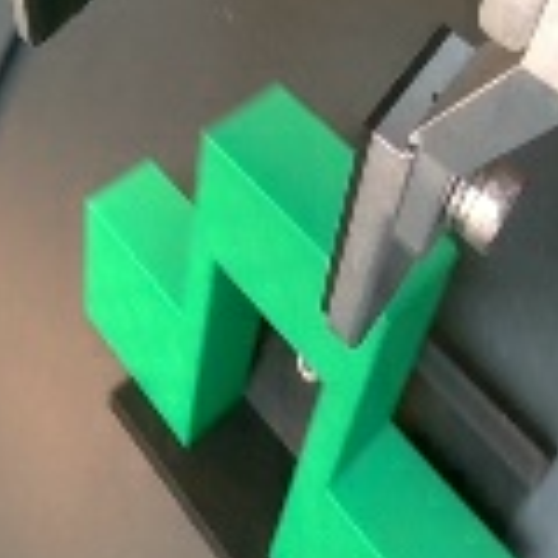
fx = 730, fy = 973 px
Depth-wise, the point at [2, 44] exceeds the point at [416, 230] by 22.8 cm.
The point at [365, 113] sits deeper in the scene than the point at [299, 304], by 8.7 cm.
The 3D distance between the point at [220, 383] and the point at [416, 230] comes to 15.5 cm.
